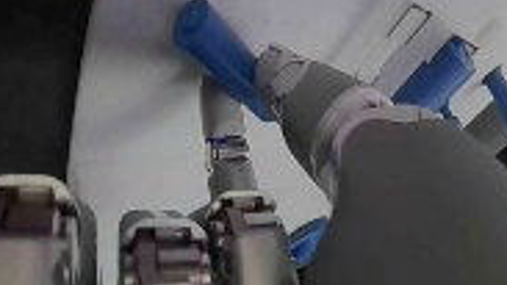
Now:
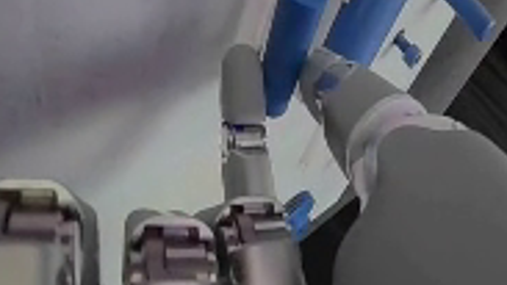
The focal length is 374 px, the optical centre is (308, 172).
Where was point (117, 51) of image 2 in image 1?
[261, 30]
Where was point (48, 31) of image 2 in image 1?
out of view
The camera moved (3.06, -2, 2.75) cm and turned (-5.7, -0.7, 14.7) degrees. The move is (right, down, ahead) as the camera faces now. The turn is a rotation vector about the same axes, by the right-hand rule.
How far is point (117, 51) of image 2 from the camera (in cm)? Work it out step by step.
Match in image 1: (261, 30)
Lens distortion: too large to triangulate
Depth ≈ 10.4 cm
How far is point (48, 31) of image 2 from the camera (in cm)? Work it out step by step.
Match in image 1: out of view, so can't triangulate
Depth ≈ 8.1 cm
